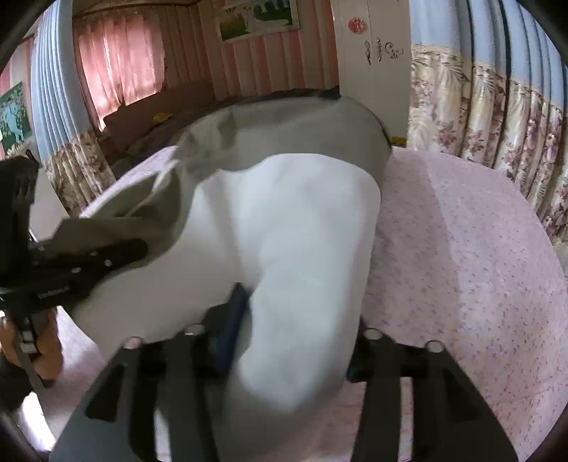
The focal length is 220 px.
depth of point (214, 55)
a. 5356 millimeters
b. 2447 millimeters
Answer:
b
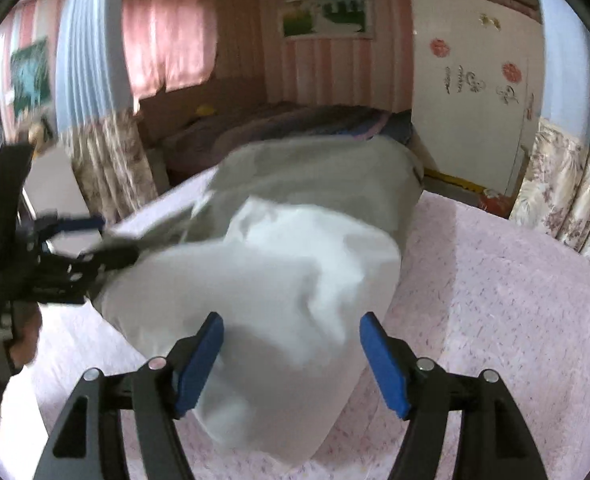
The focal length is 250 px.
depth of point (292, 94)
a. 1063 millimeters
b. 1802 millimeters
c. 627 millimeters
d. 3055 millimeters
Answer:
d
